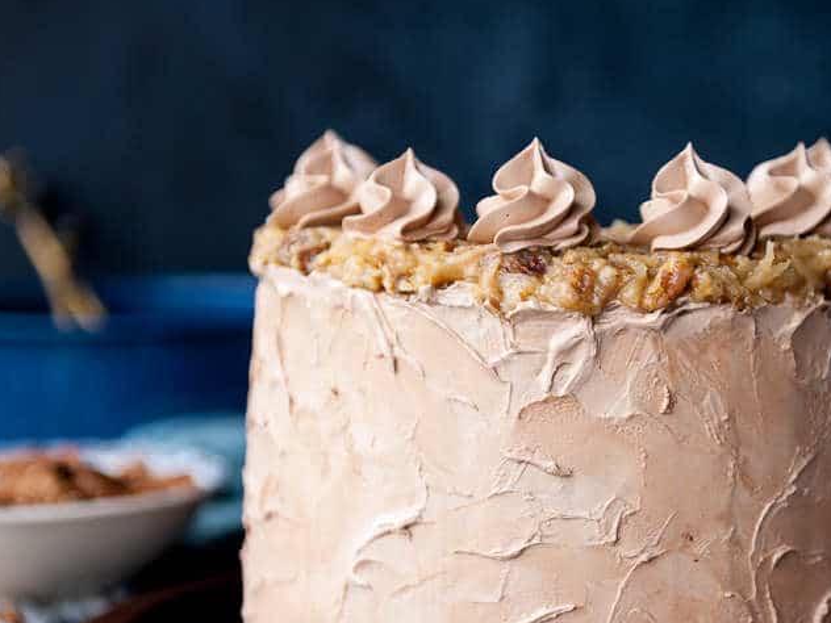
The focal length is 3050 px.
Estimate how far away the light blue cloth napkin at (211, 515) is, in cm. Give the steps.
Edges: (195, 414), (195, 545)
Actual span: about 5.8 cm
Span in the image = 545 - 414 = 131 px
Distance from the camera = focal length * actual span / span in the image = 3050 * 5.8 / 131 = 135.0 cm
